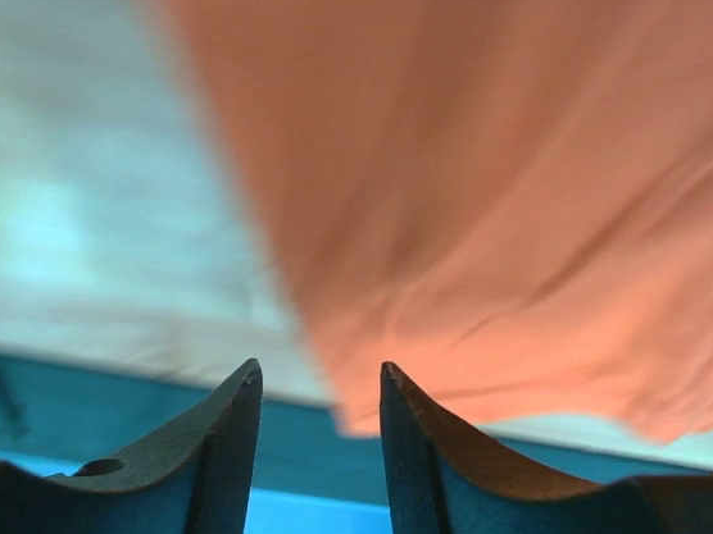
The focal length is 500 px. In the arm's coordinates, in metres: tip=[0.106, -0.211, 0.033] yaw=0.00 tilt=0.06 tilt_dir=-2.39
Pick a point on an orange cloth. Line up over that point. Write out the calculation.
Orange cloth: pixel (484, 177)
Where the gripper would land: (322, 317)
Gap right in the picture ≈ 0.037 m
Gap up in the picture ≈ 0.059 m
Picture right, in the arm's axes = (cos(yaw), sin(yaw)) = (cos(0.00), sin(0.00)) = (1.000, 0.000)
Picture up, in the arm's axes = (-sin(yaw), cos(yaw)) = (0.000, 1.000)
Move = gap right × picture right + gap up × picture up = 0.037 × (1.000, 0.000) + 0.059 × (0.000, 1.000) = (0.037, 0.059) m
New position = tip + move = (0.106, -0.211) + (0.037, 0.059) = (0.143, -0.152) m
Distance to move = √(0.037² + 0.059²) = 0.070 m
Lined up before the move (within 0.02 m)? 0.070 ≥ 0.02, so no
